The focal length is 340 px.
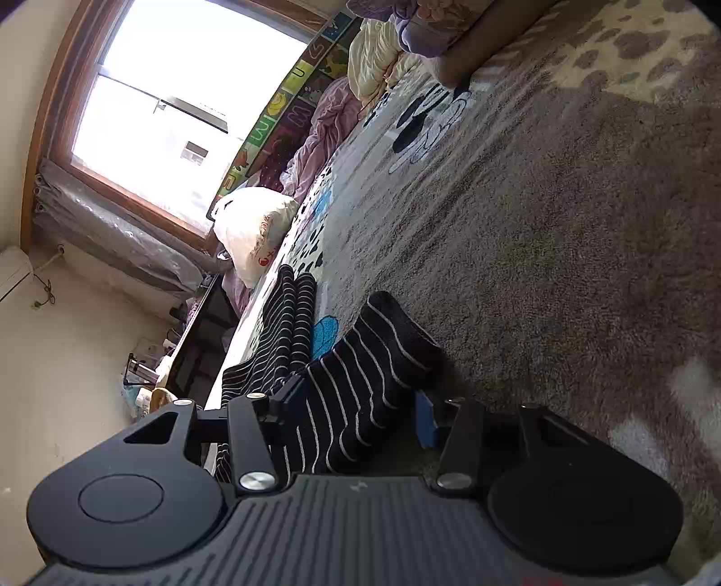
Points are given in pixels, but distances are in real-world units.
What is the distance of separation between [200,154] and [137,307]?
1.266 meters

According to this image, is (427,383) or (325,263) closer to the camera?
(427,383)

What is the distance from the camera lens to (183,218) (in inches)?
74.53

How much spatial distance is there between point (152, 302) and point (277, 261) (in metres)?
1.686

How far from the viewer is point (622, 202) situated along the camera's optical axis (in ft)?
0.290

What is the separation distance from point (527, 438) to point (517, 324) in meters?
0.059

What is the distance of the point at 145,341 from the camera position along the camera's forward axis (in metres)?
2.019

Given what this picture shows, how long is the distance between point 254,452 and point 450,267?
140 mm

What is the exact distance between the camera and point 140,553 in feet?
0.106

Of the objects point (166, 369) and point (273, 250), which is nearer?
point (273, 250)

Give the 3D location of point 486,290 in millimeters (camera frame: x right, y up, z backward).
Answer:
(57, 6, -139)

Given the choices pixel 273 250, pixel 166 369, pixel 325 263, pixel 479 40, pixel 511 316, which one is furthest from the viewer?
pixel 166 369

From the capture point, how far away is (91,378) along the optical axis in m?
1.570

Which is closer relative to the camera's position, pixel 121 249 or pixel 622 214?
pixel 622 214

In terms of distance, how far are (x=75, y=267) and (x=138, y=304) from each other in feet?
2.146

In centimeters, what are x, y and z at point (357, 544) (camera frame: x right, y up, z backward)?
(0.0, -3.7, -4.2)

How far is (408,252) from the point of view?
226mm

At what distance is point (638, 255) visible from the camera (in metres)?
0.077

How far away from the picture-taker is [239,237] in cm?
124.9

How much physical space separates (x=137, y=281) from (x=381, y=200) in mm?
2302

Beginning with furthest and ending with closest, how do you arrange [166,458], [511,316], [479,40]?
[479,40] > [511,316] > [166,458]

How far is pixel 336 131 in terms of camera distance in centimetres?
118.8

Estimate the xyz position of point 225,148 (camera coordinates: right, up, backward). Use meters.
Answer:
(-0.754, 0.904, -1.683)
